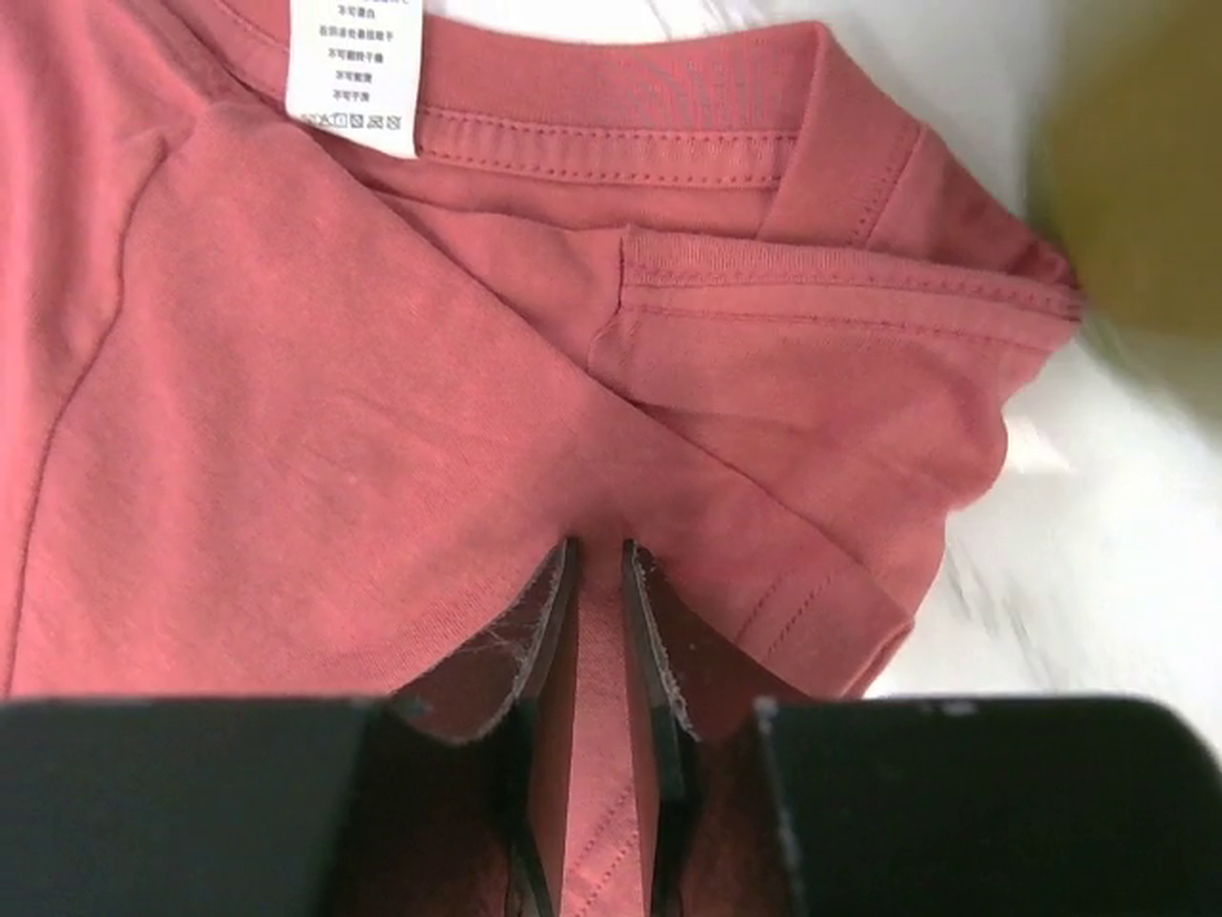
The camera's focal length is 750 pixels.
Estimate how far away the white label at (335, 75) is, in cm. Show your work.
True size ≈ 2.8 cm
Opposite edges: (289, 73), (419, 79)
Size in pixels = √((419 − 289)² + (79 − 73)²) = 130 px
Depth = focal length × true size ÷ size in pixels = 750 × 2.8 ÷ 130 = 16.2 cm
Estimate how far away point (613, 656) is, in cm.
15.0
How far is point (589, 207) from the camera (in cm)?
15.1
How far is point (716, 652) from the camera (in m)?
0.092
